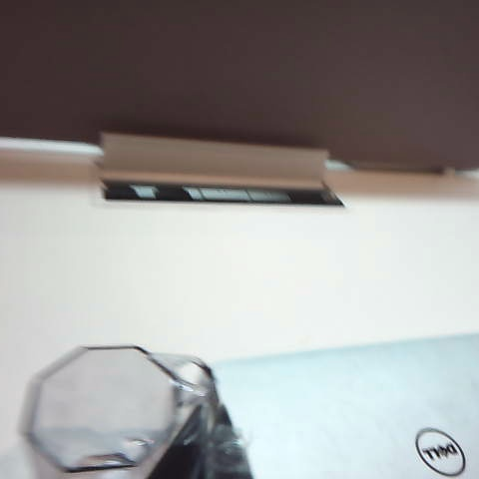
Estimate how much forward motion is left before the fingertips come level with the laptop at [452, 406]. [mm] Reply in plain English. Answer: 216 mm.
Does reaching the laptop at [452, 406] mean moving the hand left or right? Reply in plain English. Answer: Right!
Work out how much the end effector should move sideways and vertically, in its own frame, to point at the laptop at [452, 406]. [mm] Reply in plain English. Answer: Go 179 mm right and 242 mm down.
